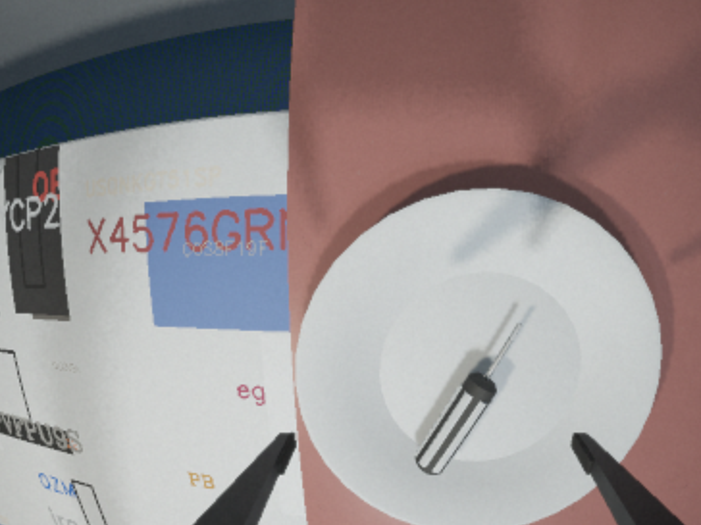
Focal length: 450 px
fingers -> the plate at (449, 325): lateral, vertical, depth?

12 millimetres right; 14 millimetres up; 102 millimetres forward

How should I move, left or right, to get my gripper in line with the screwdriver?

Right

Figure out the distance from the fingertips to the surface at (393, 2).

Around 231 millimetres

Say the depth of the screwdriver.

Around 244 millimetres

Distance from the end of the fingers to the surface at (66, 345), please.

Around 293 millimetres

